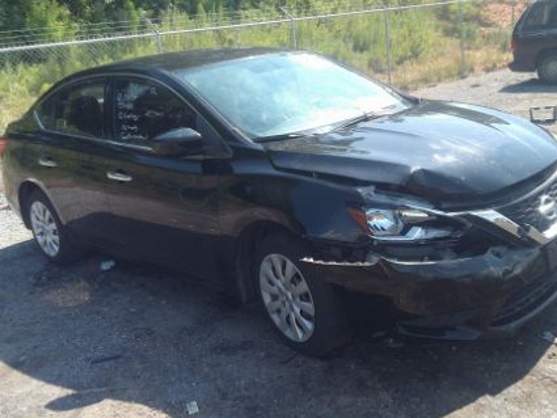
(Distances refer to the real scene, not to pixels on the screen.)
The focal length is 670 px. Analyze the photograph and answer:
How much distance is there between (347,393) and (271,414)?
1.36 ft

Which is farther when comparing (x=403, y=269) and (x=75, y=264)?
(x=75, y=264)

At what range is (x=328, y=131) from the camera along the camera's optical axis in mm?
4203

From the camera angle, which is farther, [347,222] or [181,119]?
[181,119]

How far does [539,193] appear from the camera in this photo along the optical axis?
359cm

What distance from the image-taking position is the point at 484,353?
3689 mm

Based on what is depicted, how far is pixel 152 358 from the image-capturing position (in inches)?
166

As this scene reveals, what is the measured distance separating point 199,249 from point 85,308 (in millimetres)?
1365

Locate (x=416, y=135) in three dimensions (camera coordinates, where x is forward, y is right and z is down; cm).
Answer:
(391, 80, -43)

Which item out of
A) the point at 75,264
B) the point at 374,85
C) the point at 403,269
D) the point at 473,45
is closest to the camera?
the point at 403,269

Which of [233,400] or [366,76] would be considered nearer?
[233,400]

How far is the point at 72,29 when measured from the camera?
21440 mm

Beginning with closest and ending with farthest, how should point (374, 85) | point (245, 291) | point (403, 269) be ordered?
1. point (403, 269)
2. point (245, 291)
3. point (374, 85)

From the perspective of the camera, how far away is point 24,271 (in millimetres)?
6179

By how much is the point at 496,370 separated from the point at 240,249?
1613mm

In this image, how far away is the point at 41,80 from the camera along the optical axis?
14.8 m

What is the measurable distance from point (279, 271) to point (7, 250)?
408 centimetres

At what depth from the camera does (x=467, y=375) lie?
3502 millimetres

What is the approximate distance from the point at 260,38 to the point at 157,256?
12012mm

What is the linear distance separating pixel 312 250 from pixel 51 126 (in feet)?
10.8

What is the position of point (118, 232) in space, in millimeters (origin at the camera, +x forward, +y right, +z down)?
(5104, -1211, 181)

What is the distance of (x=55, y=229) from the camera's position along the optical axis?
19.6 feet

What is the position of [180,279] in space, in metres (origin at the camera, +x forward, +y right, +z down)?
(5.03, -0.74, 0.53)
